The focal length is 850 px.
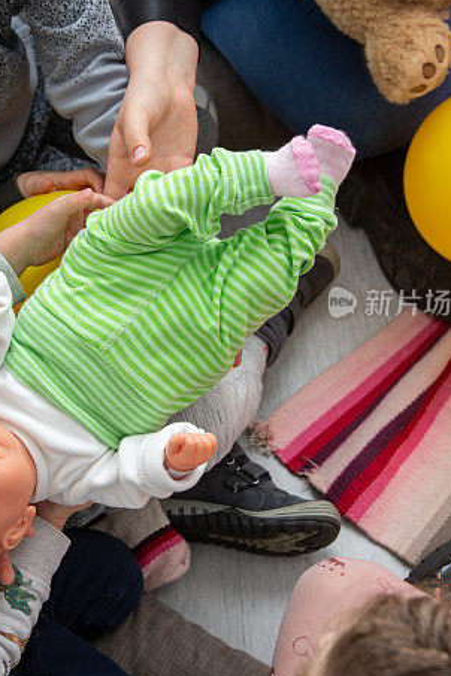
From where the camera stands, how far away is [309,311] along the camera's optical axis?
1.34 metres

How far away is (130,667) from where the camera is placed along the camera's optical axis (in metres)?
1.02

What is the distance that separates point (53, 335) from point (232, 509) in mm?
379

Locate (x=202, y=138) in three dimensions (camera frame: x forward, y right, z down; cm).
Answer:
(118, -3, -28)

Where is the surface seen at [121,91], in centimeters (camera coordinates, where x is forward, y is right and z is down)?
(105, -13, -31)

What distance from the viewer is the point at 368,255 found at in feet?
4.54

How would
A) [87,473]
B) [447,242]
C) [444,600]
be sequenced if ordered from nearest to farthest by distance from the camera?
[444,600] → [87,473] → [447,242]

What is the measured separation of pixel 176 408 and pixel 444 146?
0.49 meters

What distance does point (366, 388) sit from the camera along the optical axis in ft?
4.20

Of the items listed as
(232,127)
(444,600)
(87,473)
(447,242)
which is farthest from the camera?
(232,127)

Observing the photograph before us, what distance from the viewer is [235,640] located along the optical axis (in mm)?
1132

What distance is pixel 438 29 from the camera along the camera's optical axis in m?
1.01

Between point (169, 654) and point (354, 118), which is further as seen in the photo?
point (354, 118)

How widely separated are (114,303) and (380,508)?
0.54 metres

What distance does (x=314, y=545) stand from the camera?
114 centimetres

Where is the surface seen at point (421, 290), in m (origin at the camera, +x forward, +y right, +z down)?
(1.31, 0.30, -0.07)

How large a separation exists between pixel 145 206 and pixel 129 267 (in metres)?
0.09

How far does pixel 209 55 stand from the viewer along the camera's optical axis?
1328 millimetres

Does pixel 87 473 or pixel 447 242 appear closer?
pixel 87 473

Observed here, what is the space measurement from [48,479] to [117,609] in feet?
0.76

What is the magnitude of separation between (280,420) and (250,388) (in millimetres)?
167

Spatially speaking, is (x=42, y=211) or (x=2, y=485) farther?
(x=42, y=211)

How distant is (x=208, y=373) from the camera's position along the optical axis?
882 mm
